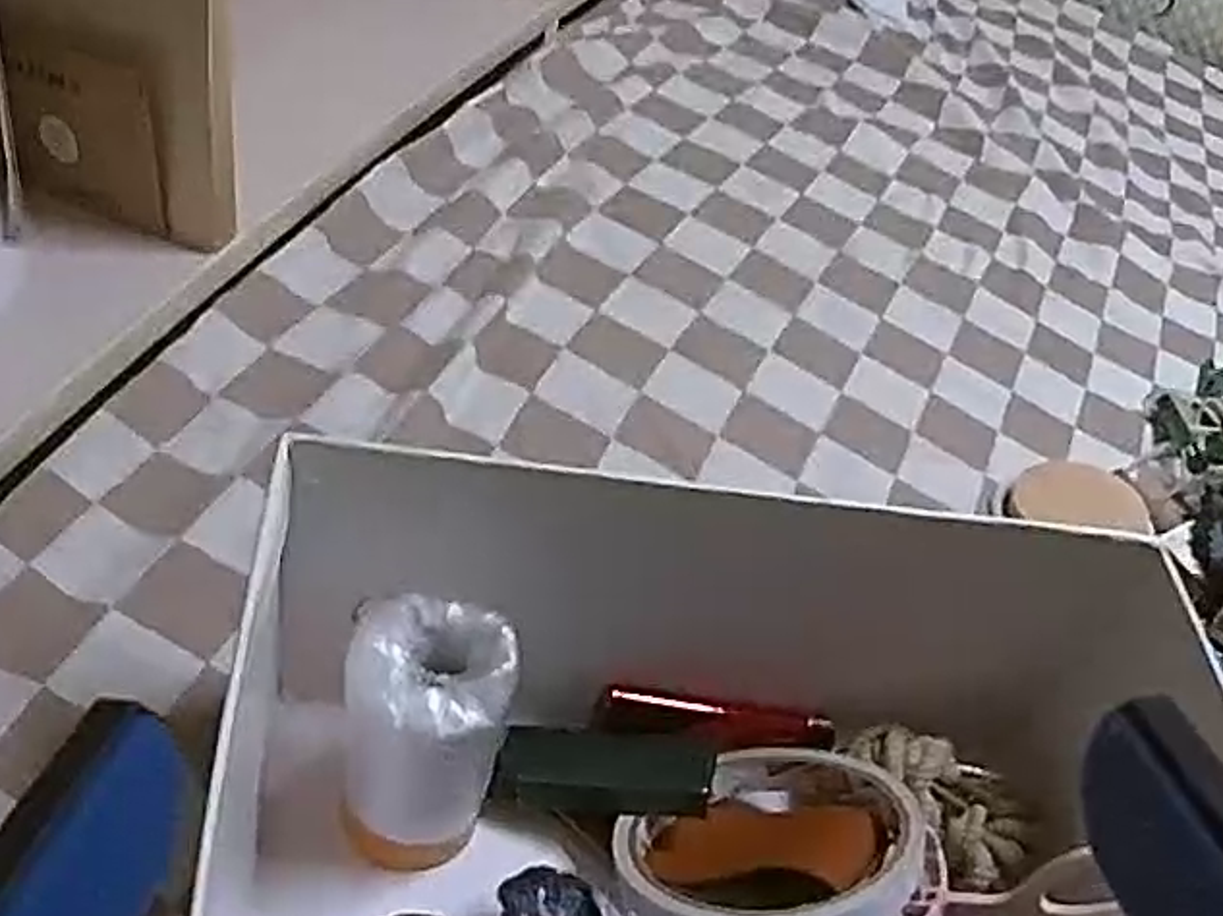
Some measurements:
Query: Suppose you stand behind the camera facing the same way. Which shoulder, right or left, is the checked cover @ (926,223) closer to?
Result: right
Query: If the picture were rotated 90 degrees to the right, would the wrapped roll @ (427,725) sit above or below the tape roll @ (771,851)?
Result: above
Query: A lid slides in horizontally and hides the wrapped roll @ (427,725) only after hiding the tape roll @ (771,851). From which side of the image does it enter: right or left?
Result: right
